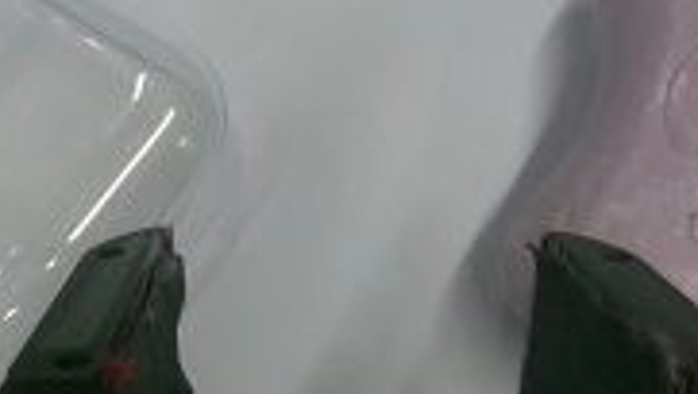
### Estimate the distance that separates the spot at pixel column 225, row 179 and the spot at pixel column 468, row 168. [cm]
Looks like 5cm.

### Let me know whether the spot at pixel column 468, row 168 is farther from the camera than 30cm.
no

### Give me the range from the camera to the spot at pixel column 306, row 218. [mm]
It's 178mm away.

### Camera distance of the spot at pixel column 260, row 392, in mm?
Estimated at 163mm.

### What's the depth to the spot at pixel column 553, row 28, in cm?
Maybe 20cm.

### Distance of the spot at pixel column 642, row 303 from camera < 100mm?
yes

